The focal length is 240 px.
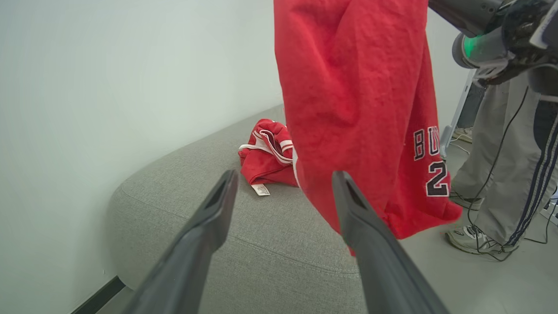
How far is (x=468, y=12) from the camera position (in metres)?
0.189

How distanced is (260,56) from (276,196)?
2.286 ft

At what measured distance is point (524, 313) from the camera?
61.8 centimetres

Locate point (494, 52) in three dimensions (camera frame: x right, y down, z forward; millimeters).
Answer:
(176, -86, 184)

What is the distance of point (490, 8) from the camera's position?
0.181m

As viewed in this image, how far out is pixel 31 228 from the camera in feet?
1.290

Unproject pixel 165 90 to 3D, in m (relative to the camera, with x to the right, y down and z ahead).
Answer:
(-0.282, -0.166, 0.598)

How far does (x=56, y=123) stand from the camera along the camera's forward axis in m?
0.399

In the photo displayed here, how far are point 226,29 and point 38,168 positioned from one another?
23.28 inches

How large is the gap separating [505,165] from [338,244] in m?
0.736

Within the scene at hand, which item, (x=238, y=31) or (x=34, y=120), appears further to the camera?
(x=238, y=31)

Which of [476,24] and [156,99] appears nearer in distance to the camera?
[476,24]

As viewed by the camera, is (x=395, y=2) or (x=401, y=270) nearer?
(x=401, y=270)

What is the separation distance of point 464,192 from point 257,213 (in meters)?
1.144

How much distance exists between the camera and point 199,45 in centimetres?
65.7

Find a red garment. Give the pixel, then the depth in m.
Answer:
[264,159], 0.467 m

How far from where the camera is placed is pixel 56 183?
1.373ft

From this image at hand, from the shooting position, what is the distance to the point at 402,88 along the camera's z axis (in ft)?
0.560
